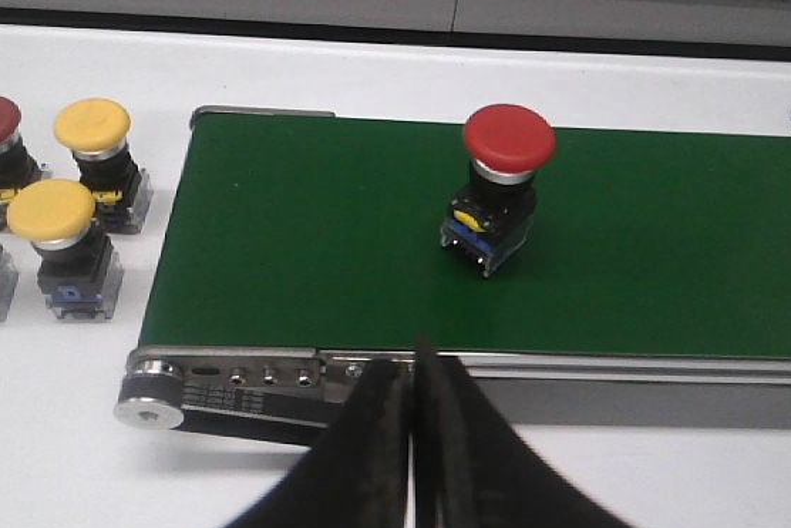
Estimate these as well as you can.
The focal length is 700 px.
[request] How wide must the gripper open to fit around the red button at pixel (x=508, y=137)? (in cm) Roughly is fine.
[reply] approx. 4 centimetres
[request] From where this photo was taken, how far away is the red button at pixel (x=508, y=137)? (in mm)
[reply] approx. 299 millimetres
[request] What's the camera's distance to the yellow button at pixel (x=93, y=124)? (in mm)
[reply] approx. 375 millimetres
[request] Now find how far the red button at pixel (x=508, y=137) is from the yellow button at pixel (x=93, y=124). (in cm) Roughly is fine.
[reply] approx. 22 centimetres
